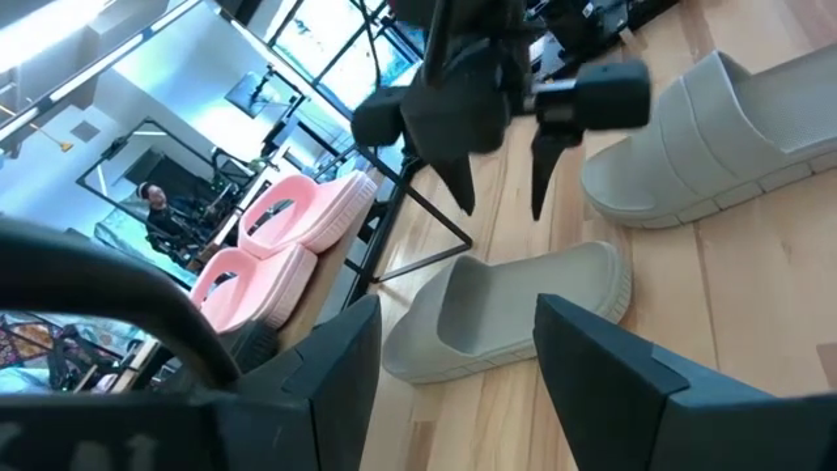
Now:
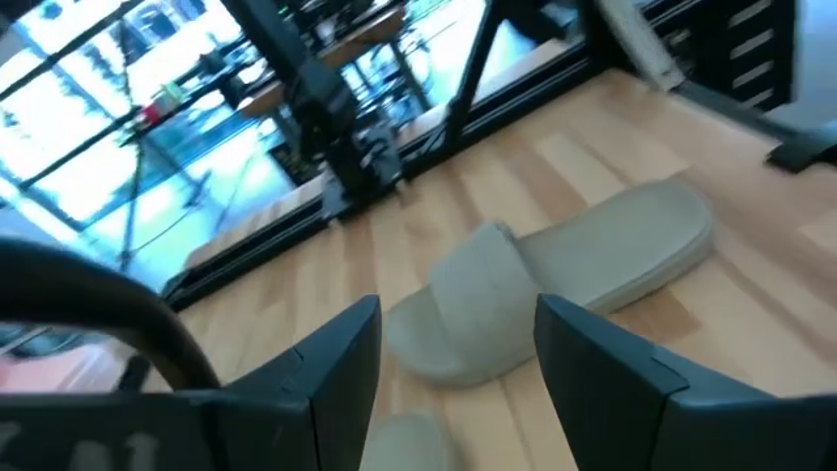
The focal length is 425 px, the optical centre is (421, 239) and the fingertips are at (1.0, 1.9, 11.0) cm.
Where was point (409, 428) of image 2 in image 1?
[591, 259]
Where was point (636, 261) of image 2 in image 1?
out of view
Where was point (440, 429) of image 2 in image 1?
[619, 259]
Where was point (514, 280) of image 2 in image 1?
[721, 118]
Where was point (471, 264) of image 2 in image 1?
[682, 104]
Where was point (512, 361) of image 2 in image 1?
[708, 208]
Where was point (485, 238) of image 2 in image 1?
[702, 72]
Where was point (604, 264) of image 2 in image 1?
out of view
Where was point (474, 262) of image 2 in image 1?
[685, 101]
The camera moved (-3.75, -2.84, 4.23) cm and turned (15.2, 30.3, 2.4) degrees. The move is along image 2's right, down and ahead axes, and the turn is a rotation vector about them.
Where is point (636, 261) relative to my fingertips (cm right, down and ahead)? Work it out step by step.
Match in image 1: out of view, so can't triangulate
Depth by eye ≈ 29.4 cm
Right of the camera = (x - centre x) × depth / focal length = (636 - 421) × 29.4 / 425 = 14.9 cm
Down from the camera = (y - centre y) × depth / focal length = (261 - 239) × 29.4 / 425 = 1.5 cm
From the fingertips = (right, down, depth) - fingertips = (14.9, 1.5, 29.4) - (1.0, 1.9, 11.0) = (13.9, -0.4, 18.4) cm
Between the fingers? no
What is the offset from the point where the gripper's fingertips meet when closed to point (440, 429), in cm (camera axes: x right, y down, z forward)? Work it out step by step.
Match in image 1: (619, 259)
Lens distortion: small
Without the rotation = (619, 259) rotated by (-15.2, -30.3, -2.4) degrees = (386, 368)
Shift in y = 368 - 429 = -61 px
Pixels from centre = 368 - 239 = 129 px
Depth = (focal length × move down - pixels from centre × move ahead) / shift = (425 × (-2.84) - 129 × 4.23) / (-61) = (-1207 - 545.67) / (-61) = -1752.67 / (-61) = 28.7 cm
Right of the camera = (x - centre x) × depth / focal length = (440 - 421) × 28.7 / 425 = 1.3 cm
Down from the camera = (y - centre y) × depth / focal length = (429 - 239) × 28.7 / 425 = 12.8 cm
From the fingertips = (right, down, depth) - fingertips = (1.3, 12.8, 28.7) - (1.0, 1.9, 11.0) = (0.3, 10.9, 17.7) cm
Between the fingers? no
